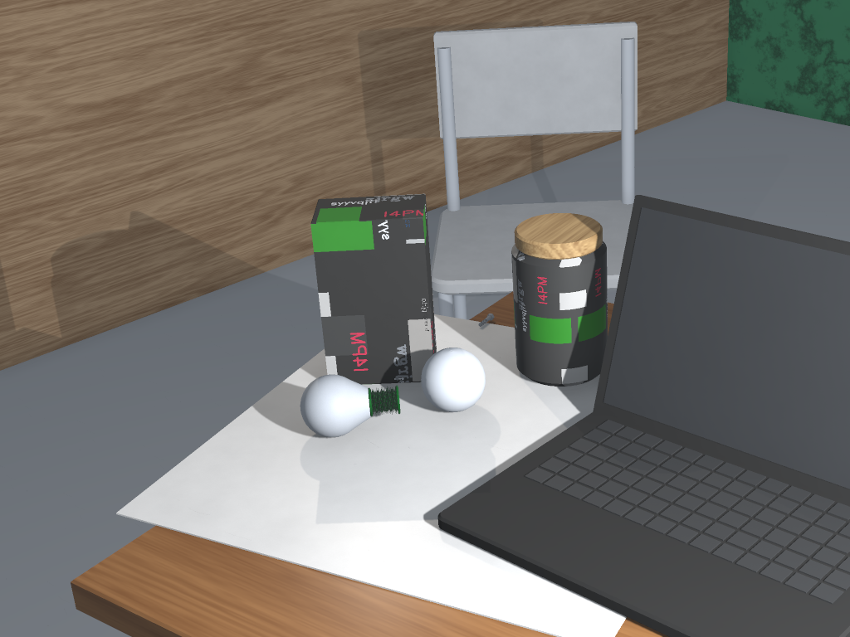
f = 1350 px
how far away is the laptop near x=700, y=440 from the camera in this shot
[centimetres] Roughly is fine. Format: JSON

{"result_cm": 108}

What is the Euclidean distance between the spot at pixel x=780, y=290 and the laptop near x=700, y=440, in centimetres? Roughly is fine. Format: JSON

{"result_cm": 14}

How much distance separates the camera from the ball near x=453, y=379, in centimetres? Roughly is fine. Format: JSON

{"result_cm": 116}

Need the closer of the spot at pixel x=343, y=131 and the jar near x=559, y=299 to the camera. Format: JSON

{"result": "jar near x=559, y=299"}

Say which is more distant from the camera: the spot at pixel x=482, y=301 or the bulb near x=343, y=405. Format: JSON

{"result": "spot at pixel x=482, y=301"}

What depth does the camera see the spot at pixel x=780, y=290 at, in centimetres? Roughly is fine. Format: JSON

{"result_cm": 103}

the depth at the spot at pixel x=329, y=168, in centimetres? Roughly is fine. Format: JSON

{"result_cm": 396}

